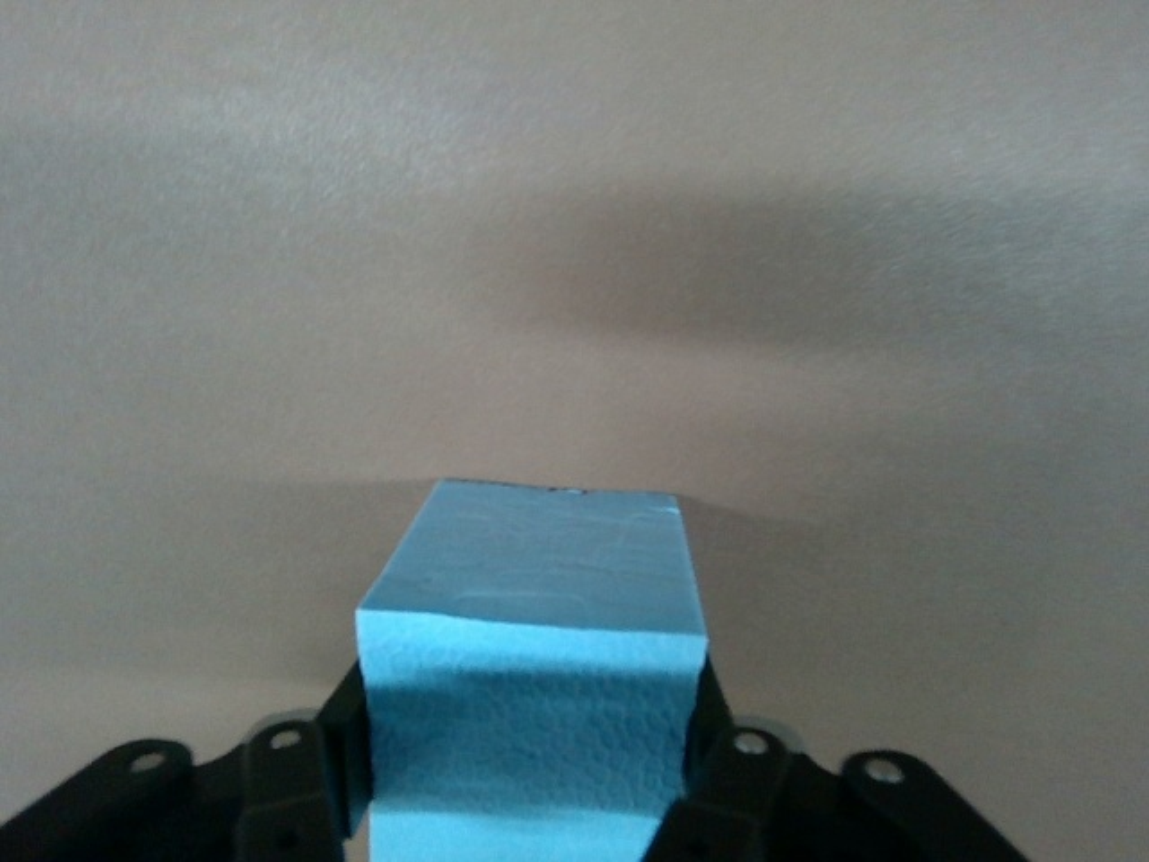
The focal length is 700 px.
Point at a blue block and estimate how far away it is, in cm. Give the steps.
Pixel: (532, 633)
Edges: (363, 671), (699, 671)
Apparent span = 699 - 363 = 336 px
Real span ≈ 6.0 cm
Distance = focal length × real span / apparent span = 700 × 6.0 / 336 = 12.5 cm
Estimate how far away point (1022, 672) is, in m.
0.183
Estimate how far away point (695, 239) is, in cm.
15.3
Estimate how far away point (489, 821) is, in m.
0.134
